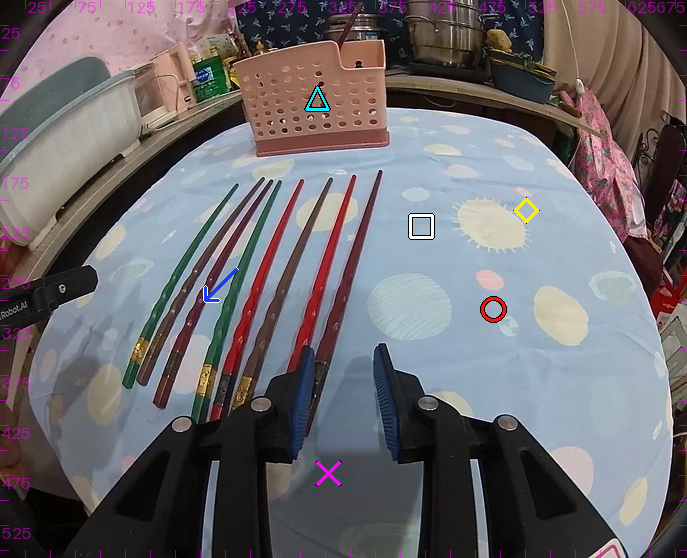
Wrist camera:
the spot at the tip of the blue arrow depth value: 17.1 cm
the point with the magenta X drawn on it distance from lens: 10.0 cm
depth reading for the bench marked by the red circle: 14.1 cm
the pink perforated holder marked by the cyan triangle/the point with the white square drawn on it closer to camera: the point with the white square drawn on it
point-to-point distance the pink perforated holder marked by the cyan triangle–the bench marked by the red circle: 29.0 cm
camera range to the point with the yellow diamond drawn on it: 19.5 cm
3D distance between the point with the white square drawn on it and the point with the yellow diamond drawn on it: 11.0 cm
